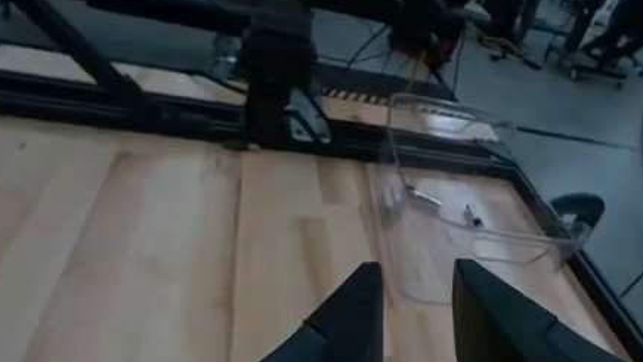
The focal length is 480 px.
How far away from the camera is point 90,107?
58.5cm

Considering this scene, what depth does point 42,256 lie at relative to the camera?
0.42m

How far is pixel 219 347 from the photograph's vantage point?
375 mm

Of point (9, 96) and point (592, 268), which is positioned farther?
point (9, 96)

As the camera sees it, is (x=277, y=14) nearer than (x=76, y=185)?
No

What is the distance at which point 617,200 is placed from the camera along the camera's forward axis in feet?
8.19

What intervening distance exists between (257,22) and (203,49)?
1.075 feet

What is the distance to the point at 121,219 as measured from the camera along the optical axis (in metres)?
0.47

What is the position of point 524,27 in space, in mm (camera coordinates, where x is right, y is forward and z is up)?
(1846, 4270, 1399)

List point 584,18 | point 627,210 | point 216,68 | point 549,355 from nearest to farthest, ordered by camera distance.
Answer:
point 549,355 < point 216,68 < point 627,210 < point 584,18

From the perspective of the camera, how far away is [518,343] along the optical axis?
0.06 meters

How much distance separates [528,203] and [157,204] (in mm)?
468

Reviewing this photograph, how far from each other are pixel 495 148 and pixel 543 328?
69.5cm

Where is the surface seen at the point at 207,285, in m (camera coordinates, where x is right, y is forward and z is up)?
(-0.097, 0.423, -0.091)

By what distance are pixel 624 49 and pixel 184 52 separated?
4.47 metres

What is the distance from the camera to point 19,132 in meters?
0.55

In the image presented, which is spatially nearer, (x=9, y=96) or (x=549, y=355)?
(x=549, y=355)

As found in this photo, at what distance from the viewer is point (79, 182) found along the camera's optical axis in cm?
50.2

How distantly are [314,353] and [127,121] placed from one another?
57.8 cm

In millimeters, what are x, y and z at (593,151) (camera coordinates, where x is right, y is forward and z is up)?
(1760, 2972, 193)

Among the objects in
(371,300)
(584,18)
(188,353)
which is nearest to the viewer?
(371,300)

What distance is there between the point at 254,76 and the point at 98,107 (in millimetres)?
187

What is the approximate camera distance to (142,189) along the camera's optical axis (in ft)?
1.68
